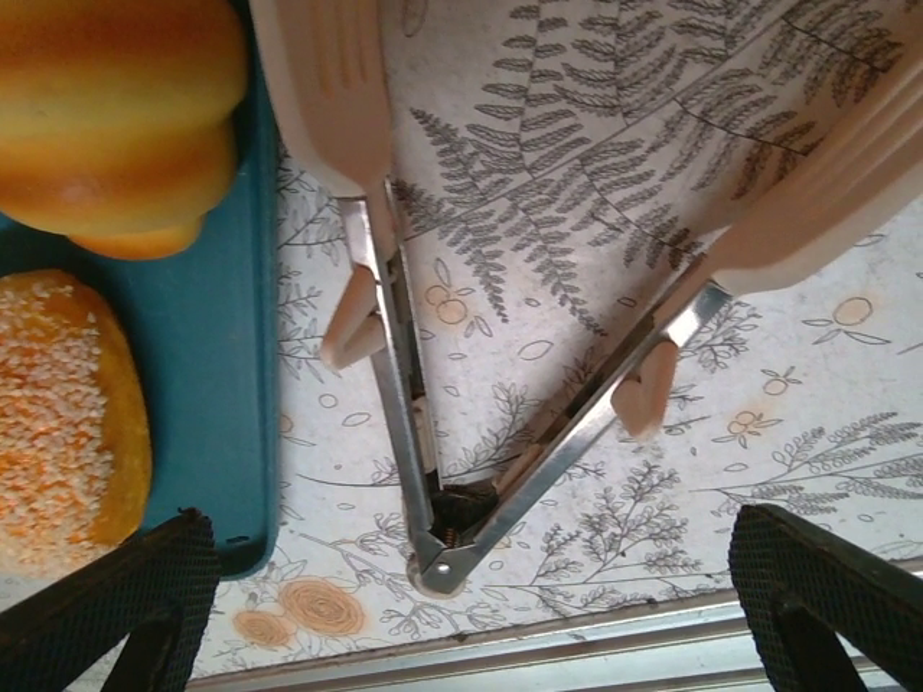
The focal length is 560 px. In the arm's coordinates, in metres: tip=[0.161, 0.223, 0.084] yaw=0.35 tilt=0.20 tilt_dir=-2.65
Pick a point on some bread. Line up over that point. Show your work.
Bread: at (75, 438)
Going straight down, the gripper lands at: (524, 335)
Offset right in the image ≈ -0.119 m
Offset up in the image ≈ -0.018 m
Image right, in the arm's axes = (cos(yaw), sin(yaw)) = (cos(0.35), sin(0.35)) = (0.939, 0.343)
Image up, in the arm's axes = (-sin(yaw), cos(yaw)) = (-0.343, 0.939)
Move = offset right × image right + offset up × image up = -0.119 × (0.939, 0.343) + (-0.018) × (-0.343, 0.939) = (-0.106, -0.058) m
New position = tip + move = (0.161, 0.223) + (-0.106, -0.058) = (0.055, 0.165) m
Distance to move = √((-0.106)² + (-0.058)²) = 0.121 m
Lined up before moving (within 0.02 m)? 0.121 ≥ 0.02, so no
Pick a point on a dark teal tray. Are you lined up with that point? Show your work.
Dark teal tray: at (196, 310)
Going straight down, the gripper lands at: (524, 335)
Offset right in the image ≈ -0.101 m
Offset up in the image ≈ 0.004 m
Image right, in the arm's axes = (cos(yaw), sin(yaw)) = (cos(0.35), sin(0.35)) = (0.939, 0.343)
Image up, in the arm's axes = (-sin(yaw), cos(yaw)) = (-0.343, 0.939)
Move = offset right × image right + offset up × image up = -0.101 × (0.939, 0.343) + 0.004 × (-0.343, 0.939) = (-0.096, -0.031) m
New position = tip + move = (0.161, 0.223) + (-0.096, -0.031) = (0.065, 0.192) m
Distance to move = √((-0.096)² + (-0.031)²) = 0.101 m
Lined up (within 0.02 m)? 0.101 ≥ 0.02, so no
